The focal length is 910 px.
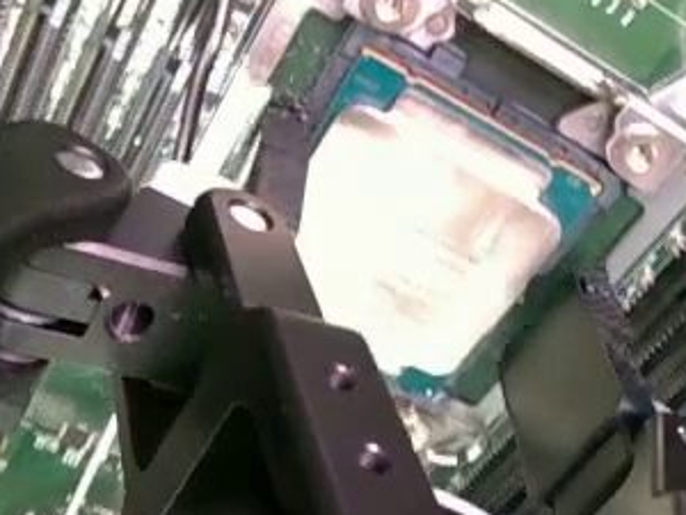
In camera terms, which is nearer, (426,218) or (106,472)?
(426,218)

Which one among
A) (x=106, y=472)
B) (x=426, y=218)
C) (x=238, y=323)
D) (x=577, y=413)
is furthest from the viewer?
(x=106, y=472)

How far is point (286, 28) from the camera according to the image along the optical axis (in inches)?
5.61

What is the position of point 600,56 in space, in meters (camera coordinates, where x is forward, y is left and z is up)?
(0.142, -0.040, 0.031)

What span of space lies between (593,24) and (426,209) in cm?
3.8

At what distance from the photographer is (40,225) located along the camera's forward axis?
9.2 centimetres

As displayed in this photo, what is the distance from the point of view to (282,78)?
5.76 inches

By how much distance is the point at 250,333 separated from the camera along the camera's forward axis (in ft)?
0.293

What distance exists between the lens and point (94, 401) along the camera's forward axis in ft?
0.613

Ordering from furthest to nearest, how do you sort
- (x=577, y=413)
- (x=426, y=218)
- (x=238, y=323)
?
1. (x=426, y=218)
2. (x=577, y=413)
3. (x=238, y=323)

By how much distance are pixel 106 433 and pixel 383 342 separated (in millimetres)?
67

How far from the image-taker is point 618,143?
0.144 m

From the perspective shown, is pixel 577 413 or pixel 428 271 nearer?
pixel 577 413

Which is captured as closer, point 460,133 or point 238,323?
point 238,323

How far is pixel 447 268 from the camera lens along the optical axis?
15.5cm

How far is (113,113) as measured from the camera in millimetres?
151

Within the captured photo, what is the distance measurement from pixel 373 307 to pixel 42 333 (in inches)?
2.89

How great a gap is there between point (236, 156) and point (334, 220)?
0.020m

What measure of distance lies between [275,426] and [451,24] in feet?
0.265

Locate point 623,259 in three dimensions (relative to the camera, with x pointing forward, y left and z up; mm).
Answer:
(160, -49, 0)

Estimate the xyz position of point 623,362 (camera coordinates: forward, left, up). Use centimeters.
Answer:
(13.1, -4.1, -1.5)

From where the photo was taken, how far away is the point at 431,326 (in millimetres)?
162

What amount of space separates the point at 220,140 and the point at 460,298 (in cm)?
4.9
